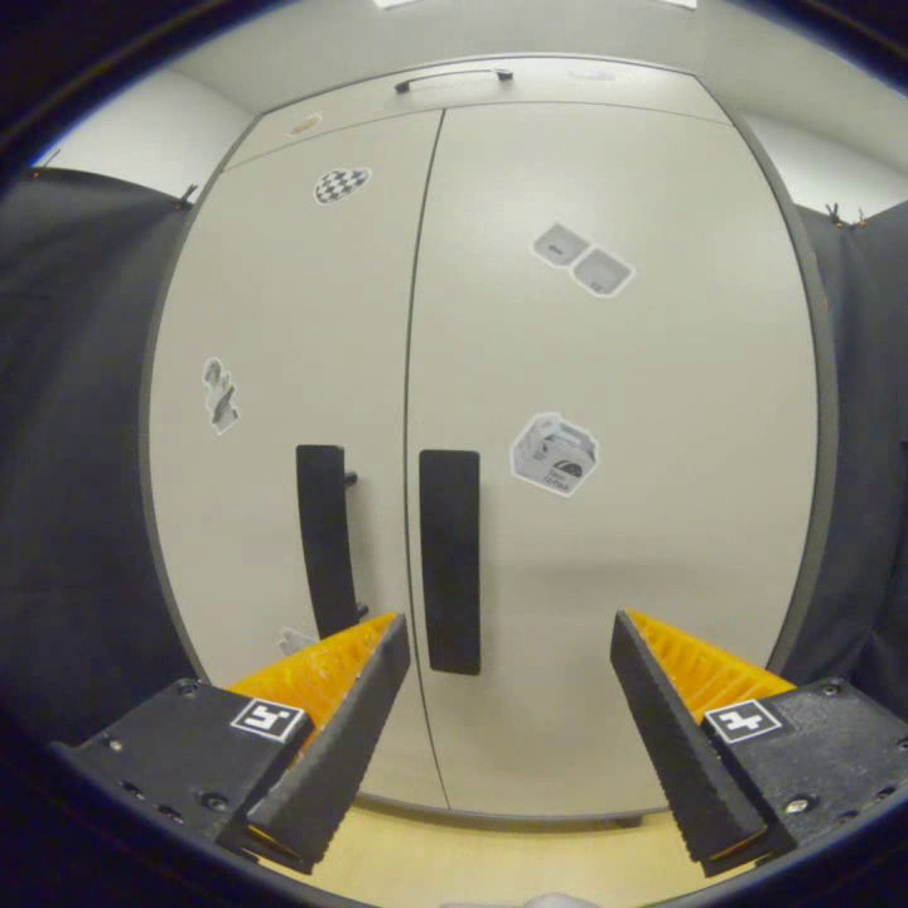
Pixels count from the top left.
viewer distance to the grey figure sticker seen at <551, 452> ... 8.7 inches
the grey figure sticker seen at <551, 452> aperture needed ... 1.8 inches
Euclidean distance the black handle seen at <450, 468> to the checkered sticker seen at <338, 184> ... 10.5 inches
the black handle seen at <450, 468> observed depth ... 8.0 inches
